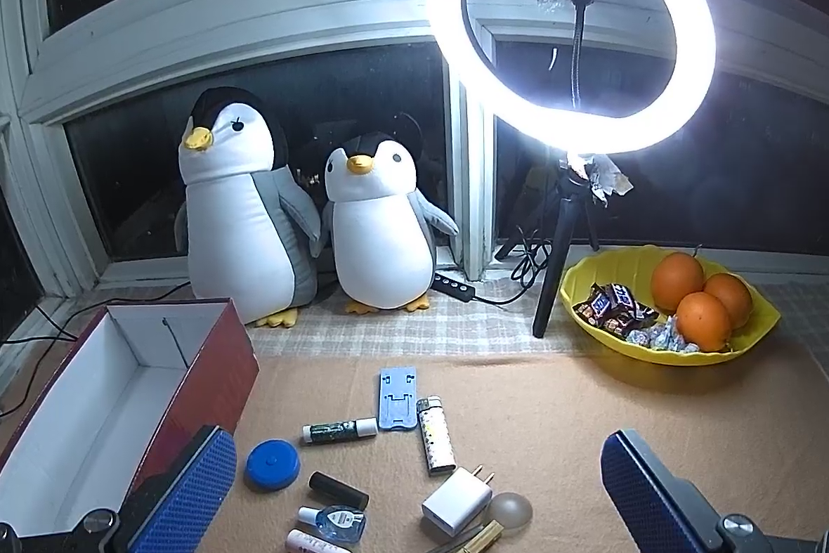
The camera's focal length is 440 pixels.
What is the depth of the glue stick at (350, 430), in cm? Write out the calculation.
True size ≈ 7.1 cm
Edge pixels: (302, 436), (377, 427)
Size in pixels = √((377 - 302)² + (436 - 427)²) = 76 px
Depth = focal length × true size / size in pixels = 440 × 7.1 / 76 = 41.1 cm
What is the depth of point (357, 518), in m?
0.313
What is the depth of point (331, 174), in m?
0.473
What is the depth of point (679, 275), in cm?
46.7
